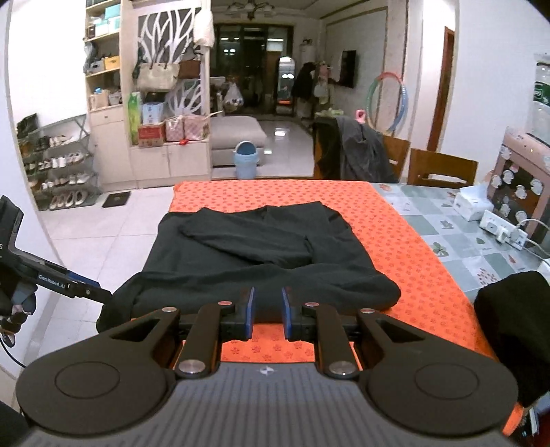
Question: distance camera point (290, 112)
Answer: 17.1 feet

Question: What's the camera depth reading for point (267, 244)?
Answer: 1.6 feet

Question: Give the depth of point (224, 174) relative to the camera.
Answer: 8.7 feet

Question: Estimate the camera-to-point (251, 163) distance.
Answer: 8.1 feet

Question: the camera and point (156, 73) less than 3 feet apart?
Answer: no

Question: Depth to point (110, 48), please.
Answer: 5.6 feet

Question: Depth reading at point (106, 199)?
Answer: 7.3 feet

